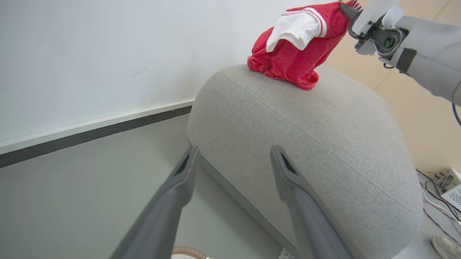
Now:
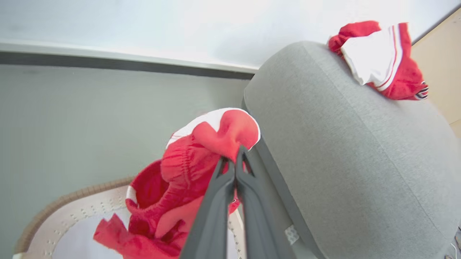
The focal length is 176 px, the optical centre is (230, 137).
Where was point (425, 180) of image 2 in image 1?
[378, 167]
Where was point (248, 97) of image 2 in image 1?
[192, 136]
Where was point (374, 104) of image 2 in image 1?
[308, 110]
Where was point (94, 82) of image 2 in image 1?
[1, 184]
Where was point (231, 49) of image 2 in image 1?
[158, 91]
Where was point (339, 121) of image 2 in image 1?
[284, 139]
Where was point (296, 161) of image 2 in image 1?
[261, 188]
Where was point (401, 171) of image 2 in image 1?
[355, 168]
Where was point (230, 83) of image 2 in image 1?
[171, 123]
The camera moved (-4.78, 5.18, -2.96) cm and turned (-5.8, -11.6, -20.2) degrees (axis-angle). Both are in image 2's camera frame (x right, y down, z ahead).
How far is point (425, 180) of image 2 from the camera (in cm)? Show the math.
Match in image 1: (378, 167)
Lens distortion: too large to triangulate
Depth ≈ 29.8 cm
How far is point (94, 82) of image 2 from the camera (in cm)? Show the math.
Match in image 1: (1, 184)
Lens distortion: too large to triangulate
Depth ≈ 48.3 cm
